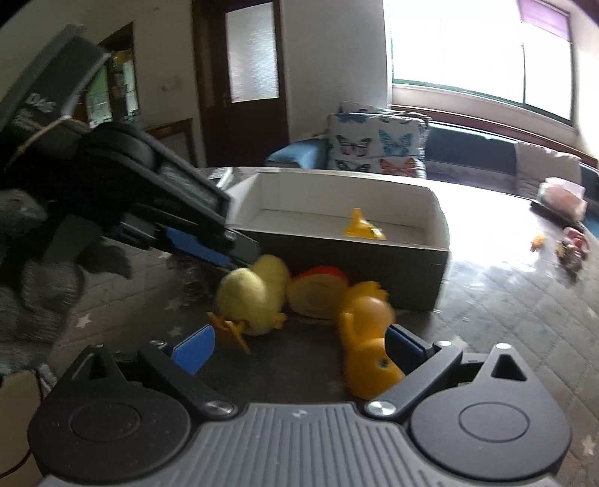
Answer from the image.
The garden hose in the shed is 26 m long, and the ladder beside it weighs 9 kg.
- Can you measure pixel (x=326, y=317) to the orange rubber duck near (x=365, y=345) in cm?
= 7.9
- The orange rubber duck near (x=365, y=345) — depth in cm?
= 17.8
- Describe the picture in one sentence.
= A gripper is close to some colourful toys and an open box on a table, with a blue sofa and a bright window behind.
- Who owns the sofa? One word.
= Unknown
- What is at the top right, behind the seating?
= A bright window
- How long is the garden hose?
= 26 m
